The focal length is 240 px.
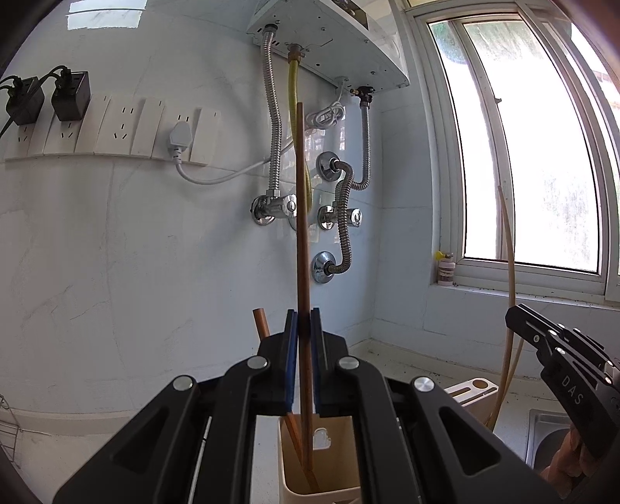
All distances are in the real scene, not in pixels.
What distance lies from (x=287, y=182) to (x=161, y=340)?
32.2 cm

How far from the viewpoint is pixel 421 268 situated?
534 mm

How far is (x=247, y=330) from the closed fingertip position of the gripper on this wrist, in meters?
0.276

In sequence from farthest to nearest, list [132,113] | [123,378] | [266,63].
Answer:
[266,63] > [123,378] > [132,113]

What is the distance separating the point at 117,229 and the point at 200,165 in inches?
5.67

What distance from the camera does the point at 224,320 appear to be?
34.5 centimetres

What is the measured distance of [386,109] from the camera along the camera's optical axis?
0.573m

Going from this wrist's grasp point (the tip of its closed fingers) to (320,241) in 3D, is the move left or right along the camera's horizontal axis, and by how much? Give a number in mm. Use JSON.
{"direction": "right", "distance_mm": 27}

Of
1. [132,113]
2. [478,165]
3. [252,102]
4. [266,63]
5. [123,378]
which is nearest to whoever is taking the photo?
[132,113]

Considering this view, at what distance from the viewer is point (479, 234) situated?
0.502 m

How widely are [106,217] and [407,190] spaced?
621 mm

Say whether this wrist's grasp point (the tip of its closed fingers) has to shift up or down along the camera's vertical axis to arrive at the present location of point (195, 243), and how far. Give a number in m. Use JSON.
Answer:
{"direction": "up", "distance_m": 0.058}

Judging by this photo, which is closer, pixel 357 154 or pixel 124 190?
pixel 124 190

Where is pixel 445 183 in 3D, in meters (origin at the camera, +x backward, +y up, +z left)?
(-0.531, 0.204, -0.367)

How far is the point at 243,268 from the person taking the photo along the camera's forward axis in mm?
360

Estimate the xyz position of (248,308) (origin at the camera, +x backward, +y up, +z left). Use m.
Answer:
(-0.373, -0.078, 0.094)

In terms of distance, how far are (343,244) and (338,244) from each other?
0.356ft

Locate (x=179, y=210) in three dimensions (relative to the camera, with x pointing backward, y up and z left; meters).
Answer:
(-0.284, 0.067, 0.171)

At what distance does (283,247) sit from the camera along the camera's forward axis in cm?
40.7

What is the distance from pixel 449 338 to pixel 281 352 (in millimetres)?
538

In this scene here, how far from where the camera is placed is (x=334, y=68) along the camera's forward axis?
0.373 metres

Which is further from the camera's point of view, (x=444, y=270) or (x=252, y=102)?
(x=444, y=270)

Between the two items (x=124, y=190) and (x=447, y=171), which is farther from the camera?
(x=447, y=171)

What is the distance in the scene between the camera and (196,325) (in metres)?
0.315

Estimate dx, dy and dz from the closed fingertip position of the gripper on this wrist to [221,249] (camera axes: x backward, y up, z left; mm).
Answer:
(-203, 51, 124)

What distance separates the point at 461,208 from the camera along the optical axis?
1.687 ft

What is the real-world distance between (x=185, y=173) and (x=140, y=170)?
65mm
